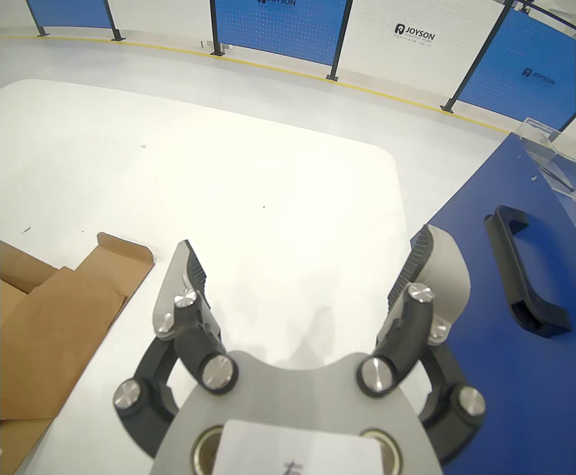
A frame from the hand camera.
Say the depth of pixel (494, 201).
around 0.270 metres
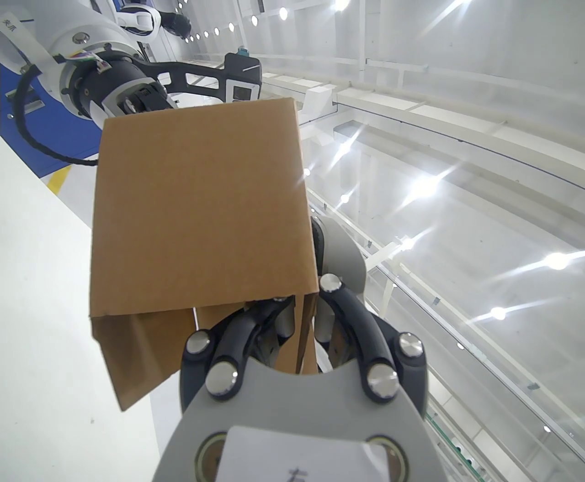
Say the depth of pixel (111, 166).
around 0.087 metres
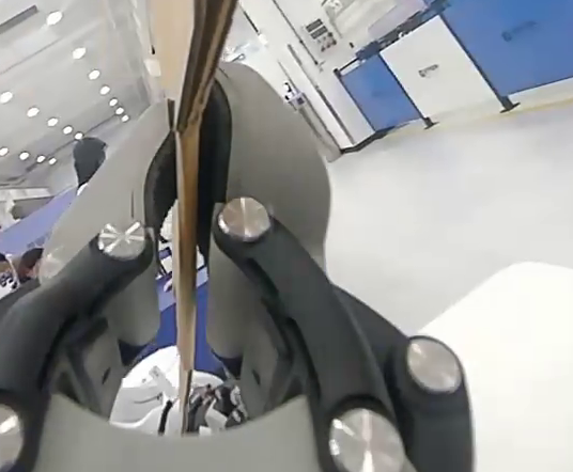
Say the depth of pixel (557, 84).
around 4.653 metres
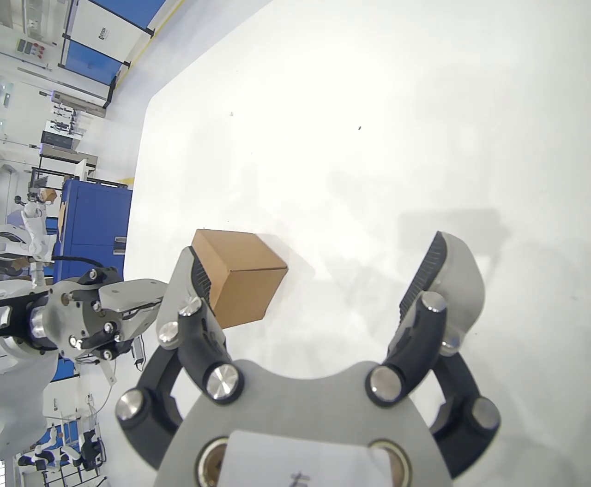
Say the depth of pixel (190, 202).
around 0.431 metres
